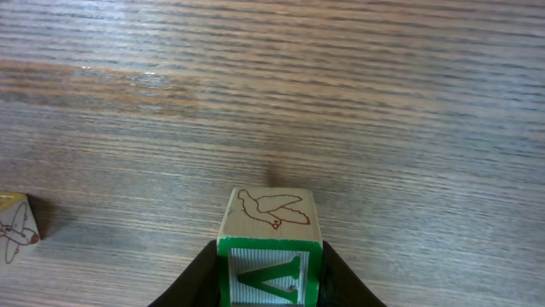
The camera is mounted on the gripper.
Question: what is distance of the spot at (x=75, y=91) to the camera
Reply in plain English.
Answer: Seen from the camera, the spot at (x=75, y=91) lies at a depth of 114 mm.

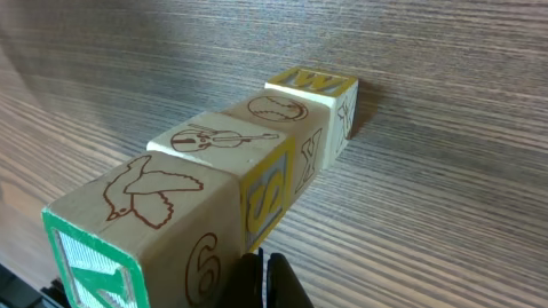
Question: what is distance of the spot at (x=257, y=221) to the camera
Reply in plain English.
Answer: Seen from the camera, the spot at (x=257, y=221) lies at a depth of 100 mm.

